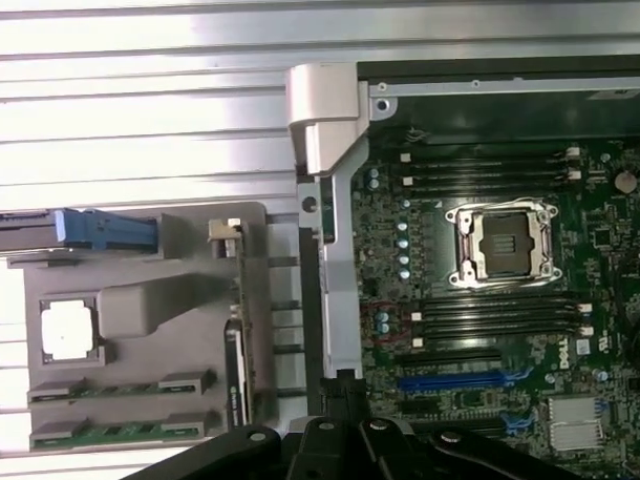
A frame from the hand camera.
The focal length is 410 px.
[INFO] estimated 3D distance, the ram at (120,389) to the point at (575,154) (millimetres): 445
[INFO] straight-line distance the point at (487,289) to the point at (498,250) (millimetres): 36
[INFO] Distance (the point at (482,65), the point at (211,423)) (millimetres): 343
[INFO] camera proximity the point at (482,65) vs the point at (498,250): point at (482,65)
